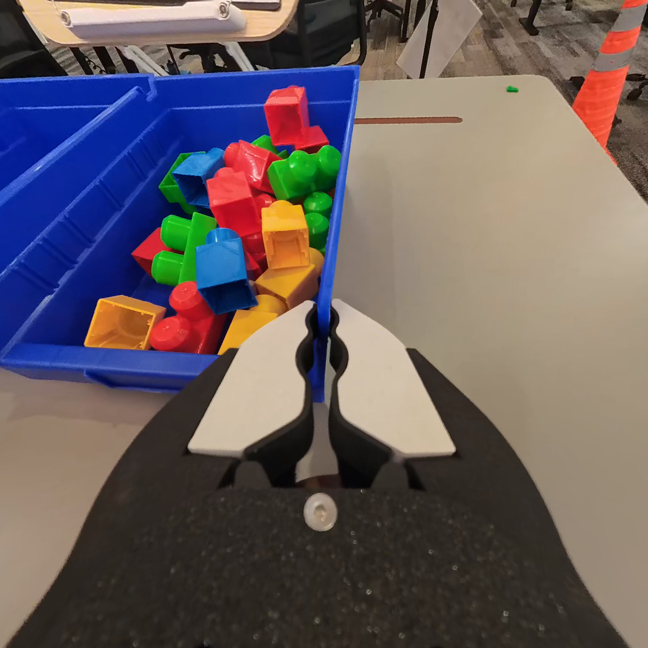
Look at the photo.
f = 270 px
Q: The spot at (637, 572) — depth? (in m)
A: 0.133m
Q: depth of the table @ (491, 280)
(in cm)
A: 23.6cm
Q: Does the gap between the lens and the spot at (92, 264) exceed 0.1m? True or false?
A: True
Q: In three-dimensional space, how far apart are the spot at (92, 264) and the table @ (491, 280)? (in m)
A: 0.329m
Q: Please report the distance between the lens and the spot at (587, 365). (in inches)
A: 7.5in
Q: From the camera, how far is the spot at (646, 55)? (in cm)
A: 226.0cm
